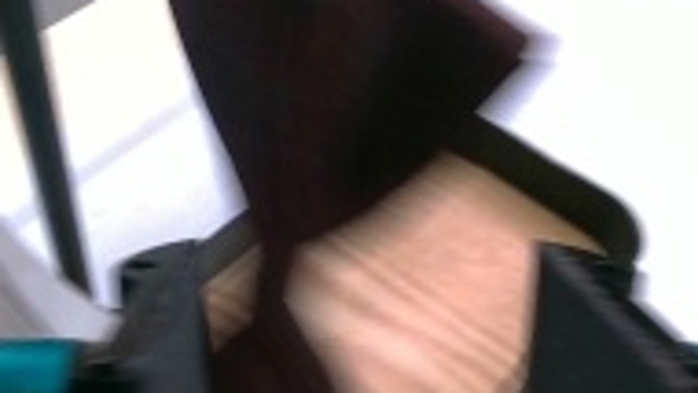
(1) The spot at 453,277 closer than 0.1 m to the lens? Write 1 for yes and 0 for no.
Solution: 0
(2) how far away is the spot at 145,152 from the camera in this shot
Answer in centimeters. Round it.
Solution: About 29 cm.
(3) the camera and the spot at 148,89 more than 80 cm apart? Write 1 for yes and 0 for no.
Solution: 0
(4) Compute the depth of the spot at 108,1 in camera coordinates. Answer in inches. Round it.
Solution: 14 in, roughly.
